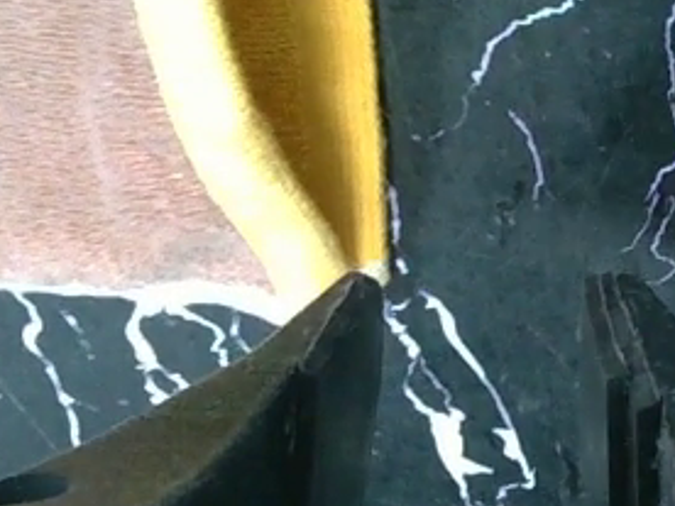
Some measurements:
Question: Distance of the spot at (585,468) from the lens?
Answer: Roughly 0.15 metres.

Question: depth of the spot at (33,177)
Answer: Somewhere near 0.22 metres.

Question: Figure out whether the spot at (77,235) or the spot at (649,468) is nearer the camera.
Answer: The spot at (649,468), I think.

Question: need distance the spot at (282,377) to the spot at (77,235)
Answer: About 0.12 metres apart.

